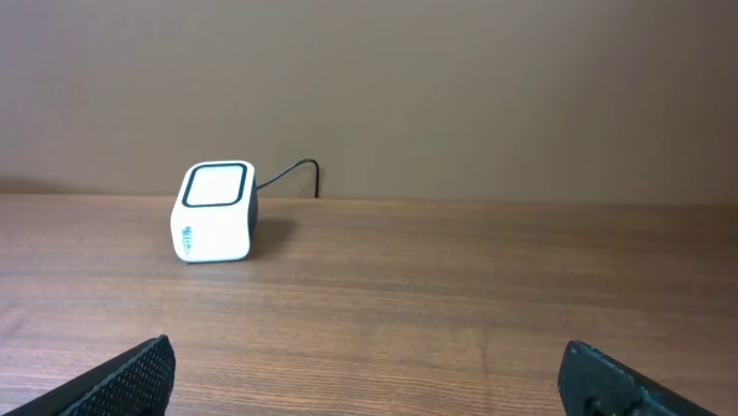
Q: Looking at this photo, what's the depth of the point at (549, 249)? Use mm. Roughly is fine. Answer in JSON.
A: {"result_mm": 493}
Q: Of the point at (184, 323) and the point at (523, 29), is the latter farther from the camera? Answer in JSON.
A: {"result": true}
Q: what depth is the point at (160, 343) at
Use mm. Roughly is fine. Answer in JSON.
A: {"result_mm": 88}
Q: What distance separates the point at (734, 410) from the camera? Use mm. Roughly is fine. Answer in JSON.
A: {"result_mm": 289}
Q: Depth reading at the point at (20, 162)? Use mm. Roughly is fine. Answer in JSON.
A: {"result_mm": 676}
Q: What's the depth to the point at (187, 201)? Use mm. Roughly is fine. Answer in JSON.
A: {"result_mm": 479}
